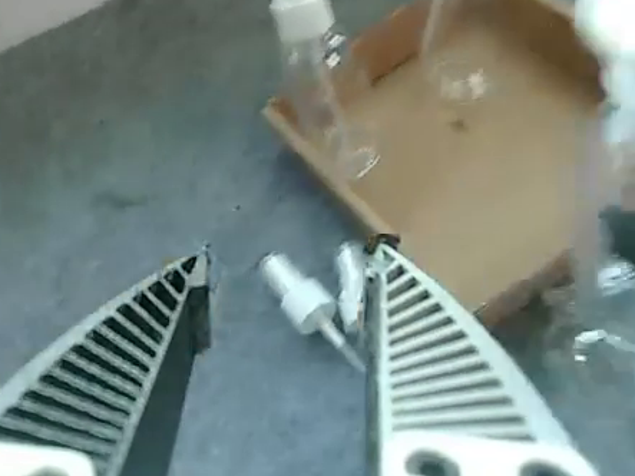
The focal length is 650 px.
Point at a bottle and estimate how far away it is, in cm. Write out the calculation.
Pixel: (324, 78)
Opposite edges: (283, 73), (347, 42)
Apparent size = √((347 − 283)² + (73 − 42)²) = 71 px
True size ≈ 3.3 cm
Depth = focal length × true size / apparent size = 650 × 3.3 / 71 = 30.2 cm
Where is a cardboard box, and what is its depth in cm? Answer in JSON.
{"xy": [470, 182], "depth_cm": 33.1}
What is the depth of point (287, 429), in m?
0.30
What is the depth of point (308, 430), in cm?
29.8
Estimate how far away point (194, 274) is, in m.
0.13
